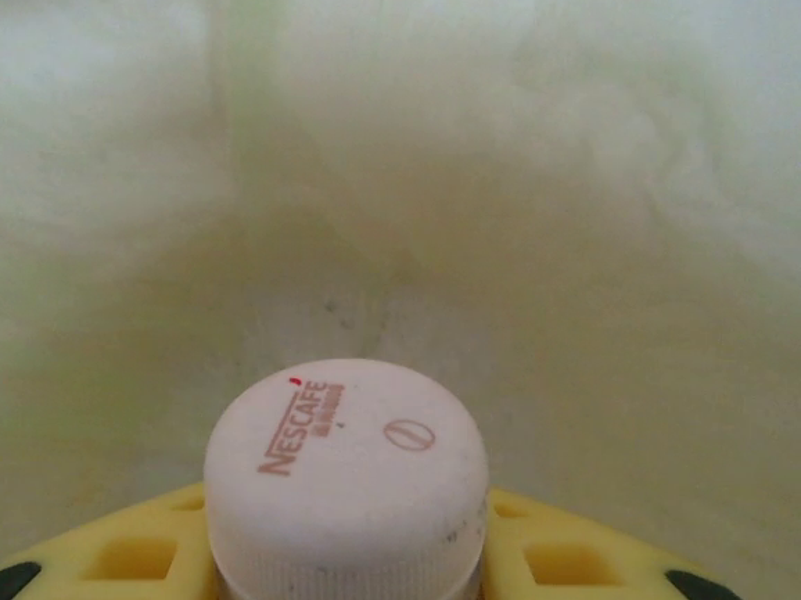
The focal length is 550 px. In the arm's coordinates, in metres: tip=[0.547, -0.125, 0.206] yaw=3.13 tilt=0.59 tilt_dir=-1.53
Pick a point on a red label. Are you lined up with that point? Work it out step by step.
Red label: at (309, 416)
Where the gripper would land: (352, 509)
Error right in the image ≈ -0.005 m
Error up in the image ≈ 0.017 m
Image right, in the arm's axes = (cos(yaw), sin(yaw)) = (cos(3.13), sin(3.13)) = (-1.000, 0.012)
Image up, in the arm's axes = (-sin(yaw), cos(yaw)) = (-0.012, -1.000)
Move = error right × image right + error up × image up = -0.005 × (-1.000, 0.012) + 0.017 × (-0.012, -1.000) = (0.005, -0.017) m
Goal = tip + move = (0.547, -0.125) + (0.005, -0.017) = (0.552, -0.142) m
Length of the move = √(0.005² + (-0.017)²) = 0.018 m
Lined up (within 0.02 m)? 0.018 < 0.02, so yes
